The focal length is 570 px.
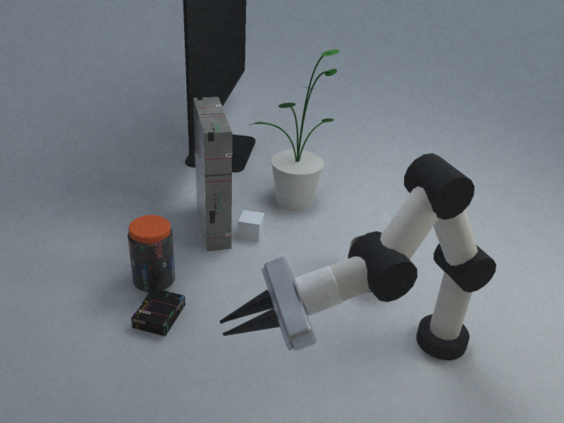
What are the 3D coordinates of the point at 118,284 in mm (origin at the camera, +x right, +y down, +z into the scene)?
(-335, 149, 1155)

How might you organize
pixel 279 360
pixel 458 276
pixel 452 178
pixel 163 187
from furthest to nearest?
1. pixel 163 187
2. pixel 279 360
3. pixel 458 276
4. pixel 452 178

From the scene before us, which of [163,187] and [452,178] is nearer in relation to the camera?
[452,178]

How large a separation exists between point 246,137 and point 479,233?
74.4 centimetres

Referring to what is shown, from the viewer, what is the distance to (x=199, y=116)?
116.9 centimetres

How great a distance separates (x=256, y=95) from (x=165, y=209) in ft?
2.62

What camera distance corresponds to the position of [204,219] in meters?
1.26

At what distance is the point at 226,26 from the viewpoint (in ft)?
4.95

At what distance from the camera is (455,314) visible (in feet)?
3.25

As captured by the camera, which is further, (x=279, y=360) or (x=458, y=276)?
(x=279, y=360)

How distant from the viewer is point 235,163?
1591 millimetres

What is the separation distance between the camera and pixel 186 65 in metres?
1.21

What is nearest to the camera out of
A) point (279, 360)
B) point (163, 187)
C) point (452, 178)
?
point (452, 178)

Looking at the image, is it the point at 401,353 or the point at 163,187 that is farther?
the point at 163,187

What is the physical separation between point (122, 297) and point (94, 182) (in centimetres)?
46.8

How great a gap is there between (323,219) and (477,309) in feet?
1.39

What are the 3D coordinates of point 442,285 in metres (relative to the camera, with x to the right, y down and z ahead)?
(0.280, 0.130, 0.987)

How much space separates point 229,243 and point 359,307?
32.5 cm

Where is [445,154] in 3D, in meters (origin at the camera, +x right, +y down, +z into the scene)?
(0.500, -0.174, 1.733)

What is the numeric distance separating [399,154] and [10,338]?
1166 mm

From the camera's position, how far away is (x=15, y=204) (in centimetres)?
138.0

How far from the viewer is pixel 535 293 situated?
120.3cm

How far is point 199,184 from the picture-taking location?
1.28 metres
